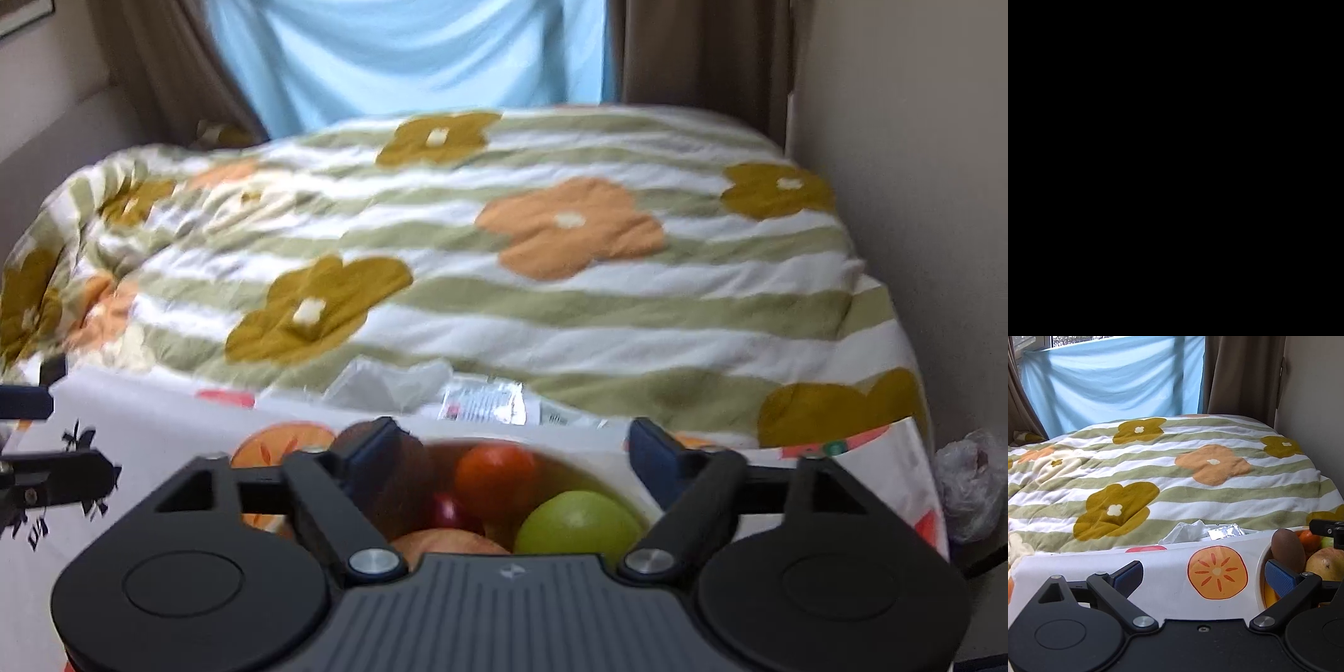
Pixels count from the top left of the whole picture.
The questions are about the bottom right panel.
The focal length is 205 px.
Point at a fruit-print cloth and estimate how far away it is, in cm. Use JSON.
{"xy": [1166, 573], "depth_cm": 27.0}
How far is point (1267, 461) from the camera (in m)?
0.824
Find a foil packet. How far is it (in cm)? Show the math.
Pixel: (1226, 531)
Endpoints: (1209, 535), (1241, 528)
Span in the image = √((1241 - 1209)² + (535 - 528)²) = 33 px
Physical span ≈ 7.9 cm
Depth = focal length · physical span / span in the image = 205 · 7.9 / 33 = 49.1 cm
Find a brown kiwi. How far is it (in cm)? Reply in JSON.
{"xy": [1287, 550], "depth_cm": 23.5}
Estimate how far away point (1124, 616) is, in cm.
6.4
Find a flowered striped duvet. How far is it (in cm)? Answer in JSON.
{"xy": [1166, 480], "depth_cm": 68.9}
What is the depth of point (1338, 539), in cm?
16.3
